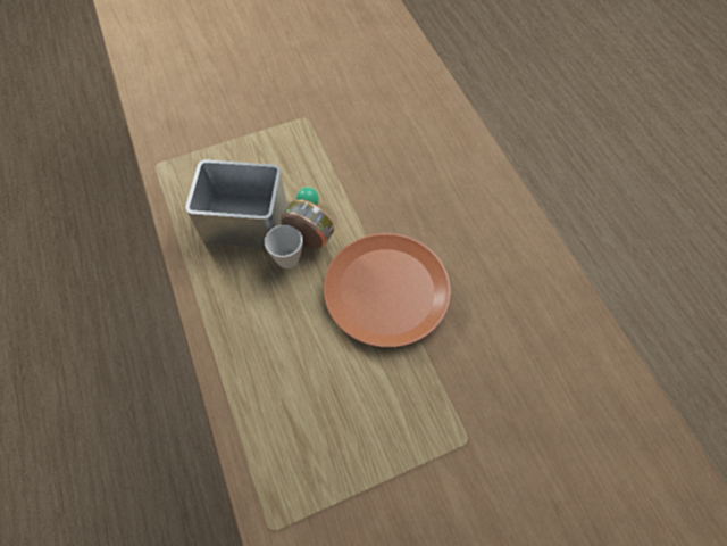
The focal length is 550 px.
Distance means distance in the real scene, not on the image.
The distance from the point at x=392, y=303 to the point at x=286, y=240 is 0.199 metres.
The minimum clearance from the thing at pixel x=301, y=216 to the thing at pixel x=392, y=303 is 0.023 metres.
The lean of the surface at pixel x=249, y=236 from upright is 0 deg.
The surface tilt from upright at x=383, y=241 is 58 deg.
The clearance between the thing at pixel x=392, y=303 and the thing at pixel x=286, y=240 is 0.050 metres.
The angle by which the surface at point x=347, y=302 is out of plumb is 88 deg.
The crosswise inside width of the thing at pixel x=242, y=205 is 0.095 metres.
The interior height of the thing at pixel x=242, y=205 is 0.084 metres.
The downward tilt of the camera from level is 62 deg.
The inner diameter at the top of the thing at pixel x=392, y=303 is 0.192 metres.
